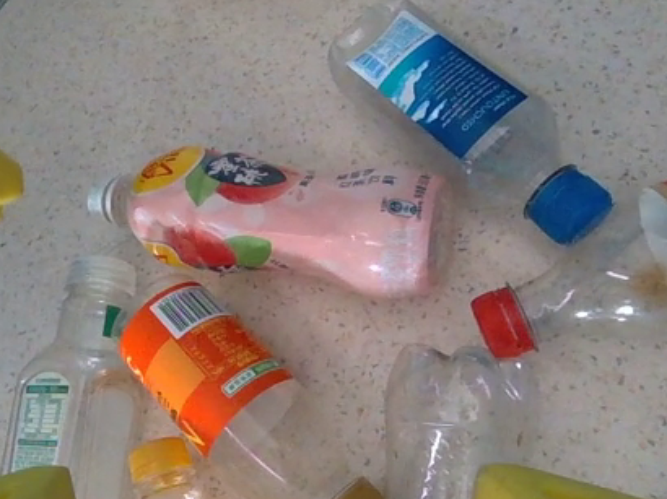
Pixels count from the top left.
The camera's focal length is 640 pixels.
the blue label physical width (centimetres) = 4
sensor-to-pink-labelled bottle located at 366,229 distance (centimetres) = 29
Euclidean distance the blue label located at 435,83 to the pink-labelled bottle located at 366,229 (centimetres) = 8
